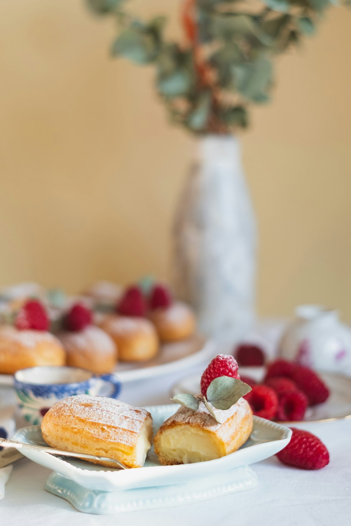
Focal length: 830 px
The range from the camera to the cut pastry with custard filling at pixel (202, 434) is 49 centimeters.
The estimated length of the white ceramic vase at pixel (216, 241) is 23 centimeters.
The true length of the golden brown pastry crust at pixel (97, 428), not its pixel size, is 6 centimeters.
